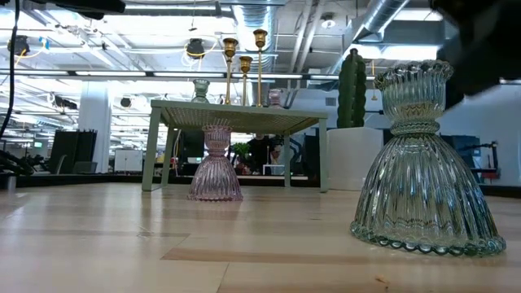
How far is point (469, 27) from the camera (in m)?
0.26
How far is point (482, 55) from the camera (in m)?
0.21
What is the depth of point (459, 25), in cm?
26.5
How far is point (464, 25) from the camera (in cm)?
26.3
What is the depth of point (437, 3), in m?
0.26
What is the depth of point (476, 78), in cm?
20.4
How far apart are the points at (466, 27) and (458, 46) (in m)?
0.05
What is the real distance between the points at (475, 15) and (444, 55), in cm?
4.9
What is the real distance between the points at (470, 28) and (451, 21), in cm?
1.9
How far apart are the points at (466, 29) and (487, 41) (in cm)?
7.0
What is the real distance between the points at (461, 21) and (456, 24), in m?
0.004
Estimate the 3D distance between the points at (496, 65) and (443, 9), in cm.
9.4
